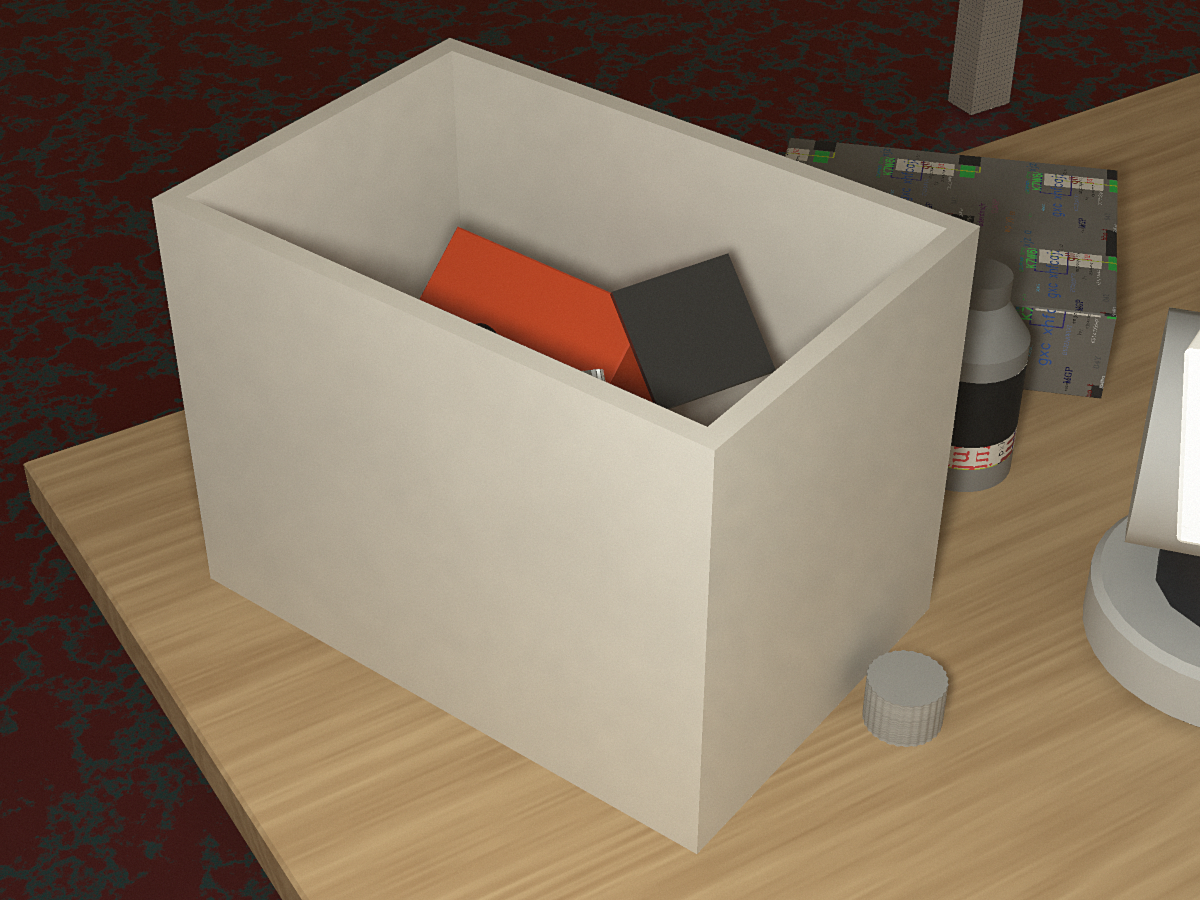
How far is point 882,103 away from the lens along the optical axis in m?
3.242

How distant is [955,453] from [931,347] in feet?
0.643

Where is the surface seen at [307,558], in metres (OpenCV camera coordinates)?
(-0.138, 0.051, 0.952)

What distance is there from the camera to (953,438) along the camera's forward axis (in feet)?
3.459

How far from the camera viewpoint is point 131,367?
2.654 metres

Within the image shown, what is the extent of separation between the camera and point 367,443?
0.875 m

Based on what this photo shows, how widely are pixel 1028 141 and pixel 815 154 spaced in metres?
0.208

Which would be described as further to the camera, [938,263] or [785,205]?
[785,205]

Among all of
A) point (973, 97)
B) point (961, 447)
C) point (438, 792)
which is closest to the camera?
point (438, 792)

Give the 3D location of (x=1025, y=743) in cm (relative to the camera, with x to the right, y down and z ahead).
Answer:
(19.5, 13.5, 92.7)

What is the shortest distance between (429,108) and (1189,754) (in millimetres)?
477

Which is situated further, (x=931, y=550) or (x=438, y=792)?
(x=931, y=550)

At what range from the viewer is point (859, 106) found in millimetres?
3233

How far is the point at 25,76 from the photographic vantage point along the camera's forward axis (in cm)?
331.6

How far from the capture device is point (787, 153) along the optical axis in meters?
1.251

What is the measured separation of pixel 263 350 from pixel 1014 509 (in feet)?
1.353

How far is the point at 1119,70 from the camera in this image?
3.334 m

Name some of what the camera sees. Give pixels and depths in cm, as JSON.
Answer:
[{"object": "cap", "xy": [905, 698], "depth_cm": 91.3}]
